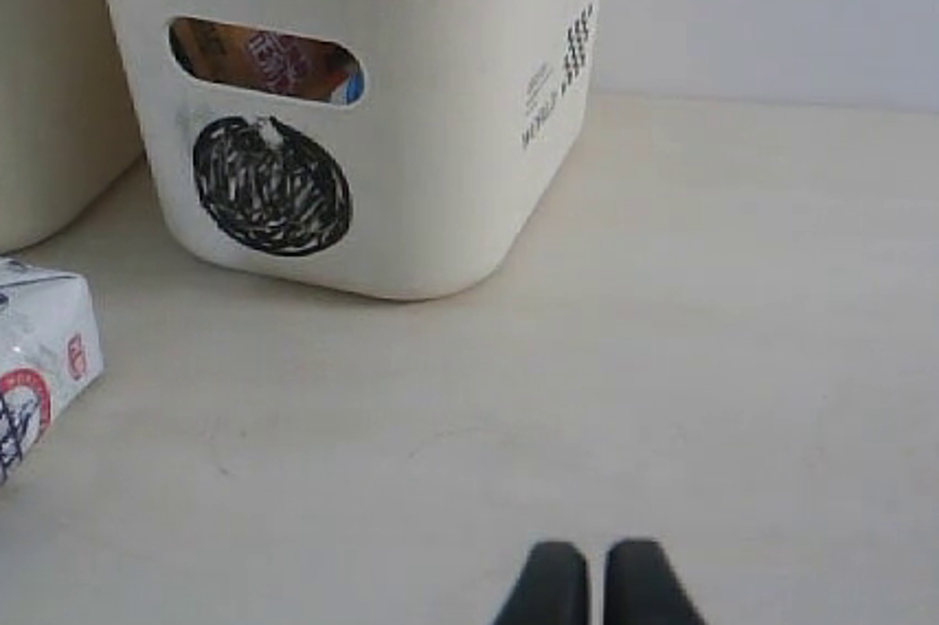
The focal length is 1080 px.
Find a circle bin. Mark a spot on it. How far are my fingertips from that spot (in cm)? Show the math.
Where the fingertips would meet: pixel (608, 614), depth ≈ 12.0 cm
Circle bin: pixel (472, 53), depth ≈ 39.6 cm
Ahead = object depth − fingertip depth = 39.6 − 12.0 = 27.6 cm
Right of the fingertips ≈ -5.1 cm
Down from the fingertips ≈ -13.2 cm
Straight-line distance = √(ahead² + right² + down²) = √(27.6² + (-5.1)² + (-13.2)²) = 31.0 cm
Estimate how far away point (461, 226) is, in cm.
44.6
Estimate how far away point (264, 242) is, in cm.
45.0
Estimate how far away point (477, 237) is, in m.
0.46
